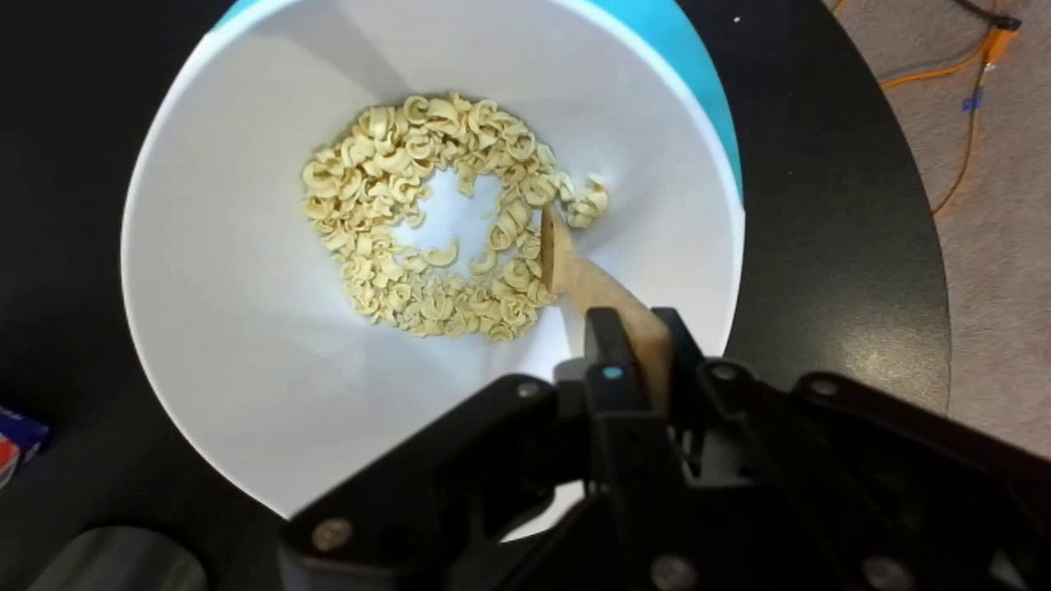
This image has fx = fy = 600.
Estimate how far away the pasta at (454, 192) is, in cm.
42.3
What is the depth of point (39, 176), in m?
0.420
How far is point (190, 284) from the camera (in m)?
0.317
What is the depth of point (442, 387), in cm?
42.3
